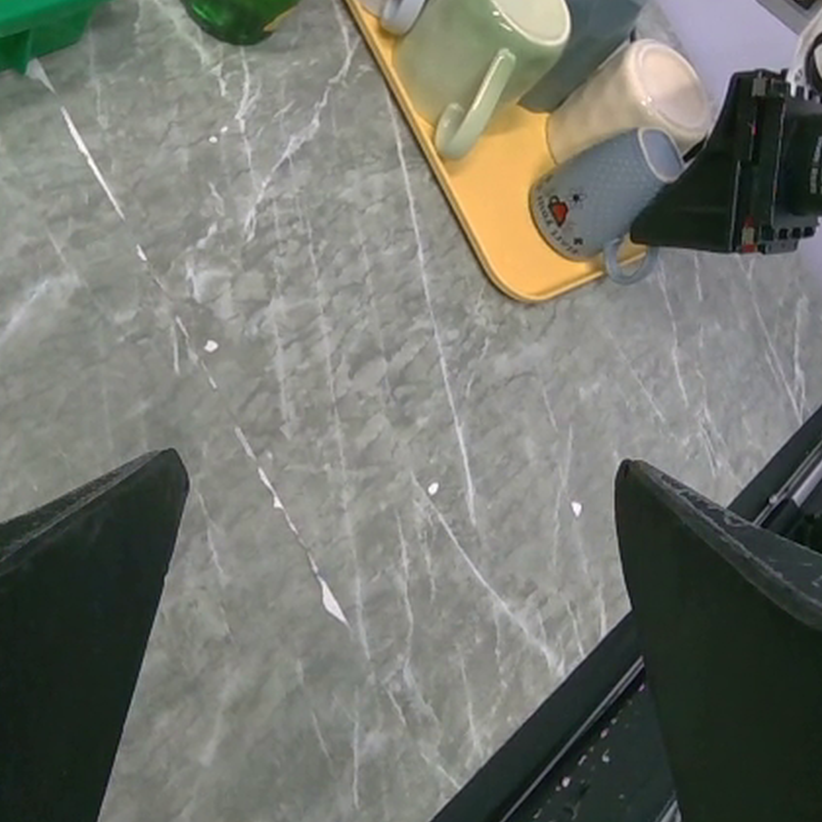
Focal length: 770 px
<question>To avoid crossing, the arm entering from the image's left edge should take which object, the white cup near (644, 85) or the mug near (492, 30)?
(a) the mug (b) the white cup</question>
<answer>(a) the mug</answer>
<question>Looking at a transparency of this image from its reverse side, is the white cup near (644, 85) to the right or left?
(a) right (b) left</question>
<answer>(b) left</answer>
